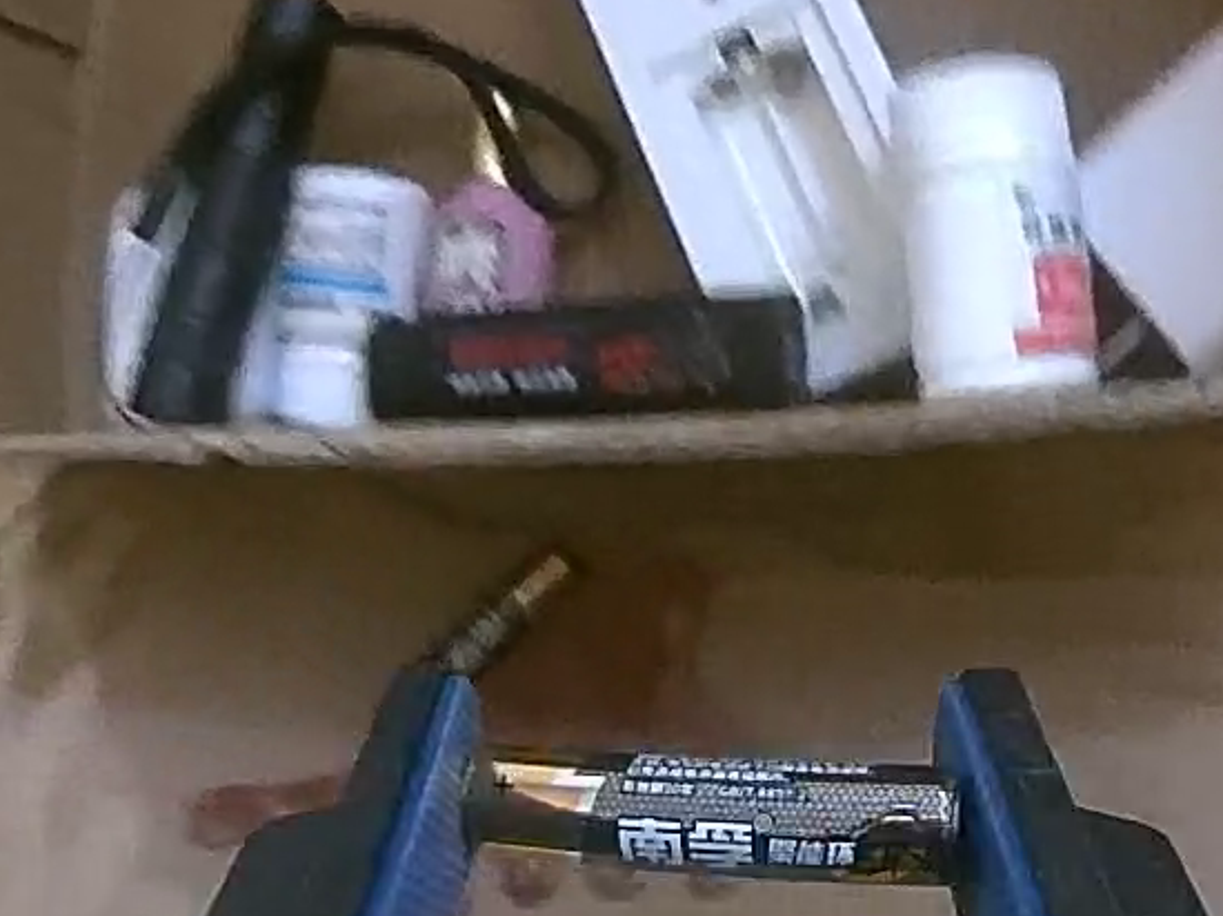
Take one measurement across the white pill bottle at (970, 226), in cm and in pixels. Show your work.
Real size ≈ 2.6 cm
Edge pixels: (903, 235), (1079, 213)
Size in pixels = √((1079 - 903)² + (235 - 213)²) = 177 px
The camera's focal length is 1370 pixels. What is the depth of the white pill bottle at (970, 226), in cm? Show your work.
Depth = focal length · real size / size in pixels = 1370 · 2.6 / 177 = 20.1 cm
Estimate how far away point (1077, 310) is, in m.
0.188
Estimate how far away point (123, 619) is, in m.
0.251
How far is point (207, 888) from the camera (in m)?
0.219
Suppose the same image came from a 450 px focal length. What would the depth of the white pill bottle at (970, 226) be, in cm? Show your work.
Depth = focal length · real size / size in pixels = 450 · 2.6 / 177 = 6.6 cm
